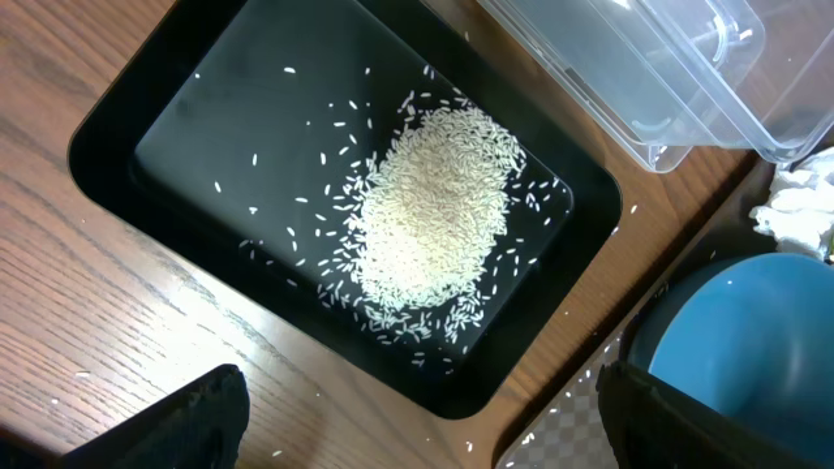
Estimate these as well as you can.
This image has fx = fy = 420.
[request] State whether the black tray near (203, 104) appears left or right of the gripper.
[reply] Left, judging by the image.
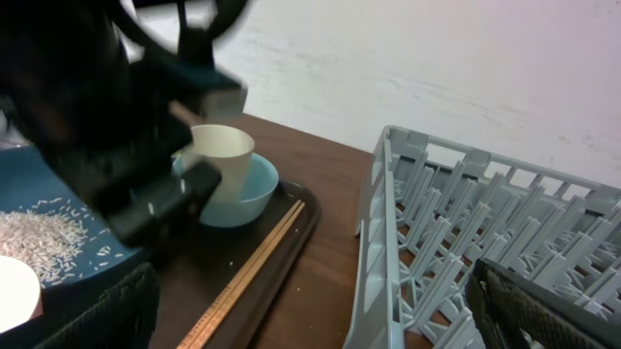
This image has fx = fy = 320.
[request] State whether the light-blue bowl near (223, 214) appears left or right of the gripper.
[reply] Left, judging by the image.
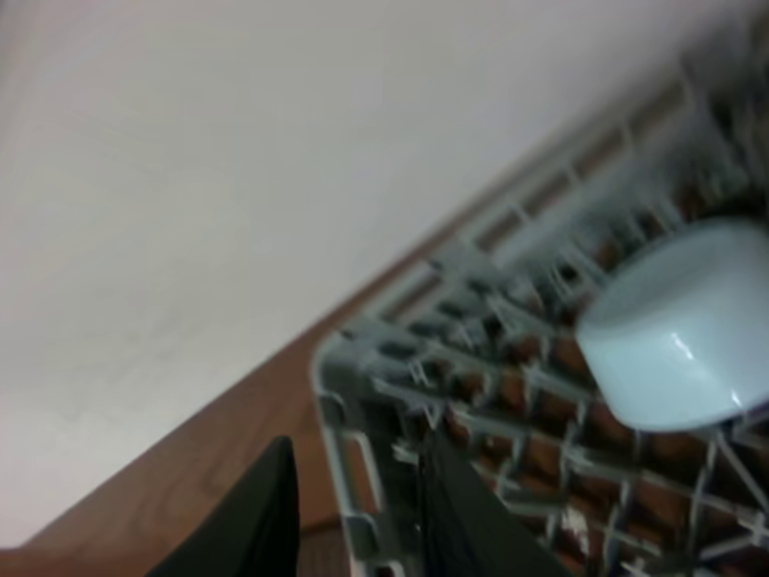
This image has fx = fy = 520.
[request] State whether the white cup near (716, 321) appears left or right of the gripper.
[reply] Right, judging by the image.
